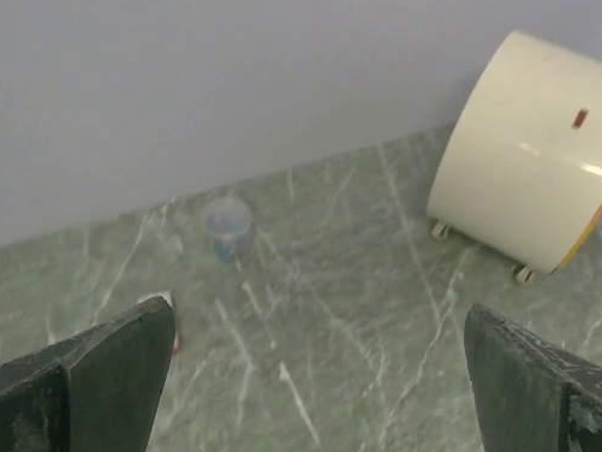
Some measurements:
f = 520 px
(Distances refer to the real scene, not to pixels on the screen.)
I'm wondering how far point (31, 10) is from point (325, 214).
around 397 millimeters
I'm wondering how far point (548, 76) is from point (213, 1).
around 347 millimeters
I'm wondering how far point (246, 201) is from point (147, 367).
around 594 millimeters
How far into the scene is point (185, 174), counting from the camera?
around 693 millimeters
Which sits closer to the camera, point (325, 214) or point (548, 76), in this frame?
point (548, 76)
